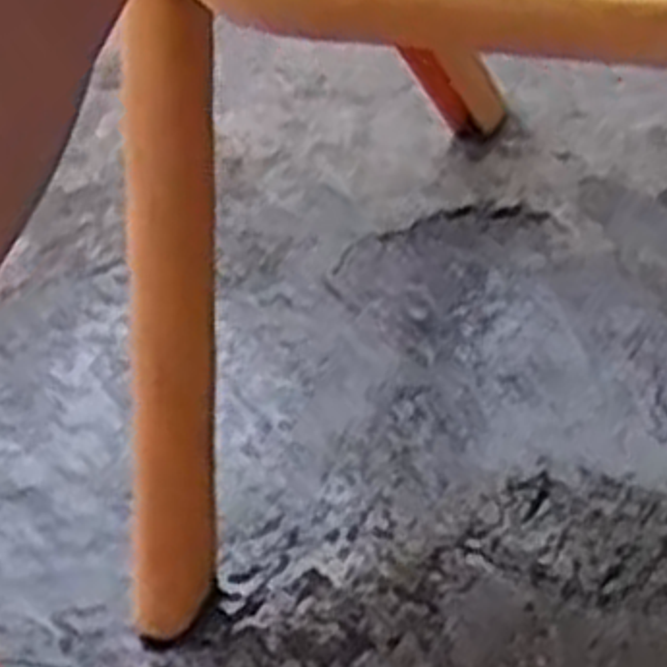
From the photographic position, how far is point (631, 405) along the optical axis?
0.699 meters

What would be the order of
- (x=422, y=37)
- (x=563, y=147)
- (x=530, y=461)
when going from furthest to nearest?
(x=563, y=147) → (x=530, y=461) → (x=422, y=37)

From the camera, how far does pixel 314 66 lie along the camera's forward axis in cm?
90.0

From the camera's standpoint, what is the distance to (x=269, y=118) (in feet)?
2.906

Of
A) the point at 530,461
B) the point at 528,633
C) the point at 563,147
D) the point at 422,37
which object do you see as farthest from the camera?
the point at 563,147

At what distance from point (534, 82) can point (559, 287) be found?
17.0cm

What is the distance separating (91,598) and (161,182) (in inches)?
7.53

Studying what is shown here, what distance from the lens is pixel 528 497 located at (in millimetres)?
672

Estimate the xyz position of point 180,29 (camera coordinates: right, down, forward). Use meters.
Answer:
(-0.056, -0.112, 0.549)

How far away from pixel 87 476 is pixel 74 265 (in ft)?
0.493

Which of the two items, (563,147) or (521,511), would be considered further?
(563,147)

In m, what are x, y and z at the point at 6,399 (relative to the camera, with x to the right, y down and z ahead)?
(-0.155, 0.031, 0.732)

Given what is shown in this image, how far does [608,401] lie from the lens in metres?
0.704

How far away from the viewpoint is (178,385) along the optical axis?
0.601m

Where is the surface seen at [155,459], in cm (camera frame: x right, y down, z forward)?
(-7.0, 5.0, 60.9)

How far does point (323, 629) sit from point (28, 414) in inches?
7.27

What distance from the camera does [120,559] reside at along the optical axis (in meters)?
0.669

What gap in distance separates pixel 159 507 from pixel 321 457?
0.113m

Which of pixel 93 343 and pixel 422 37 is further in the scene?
pixel 93 343

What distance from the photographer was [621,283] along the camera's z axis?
2.483 ft

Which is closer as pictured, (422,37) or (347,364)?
(422,37)

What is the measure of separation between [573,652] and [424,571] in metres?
0.075

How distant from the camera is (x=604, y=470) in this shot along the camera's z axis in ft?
2.223
